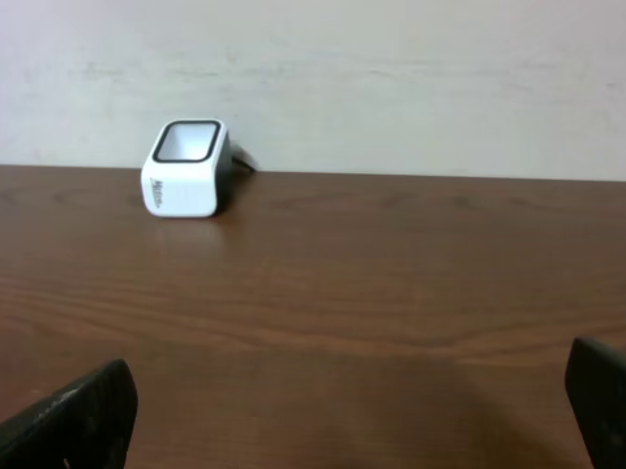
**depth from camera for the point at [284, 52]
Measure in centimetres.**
about 54.0 centimeters

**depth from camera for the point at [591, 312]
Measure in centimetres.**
about 34.6 centimeters

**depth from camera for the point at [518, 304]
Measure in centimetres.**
about 35.9 centimeters

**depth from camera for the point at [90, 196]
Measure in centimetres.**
about 58.2 centimeters

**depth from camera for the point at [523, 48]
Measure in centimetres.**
about 48.8 centimeters

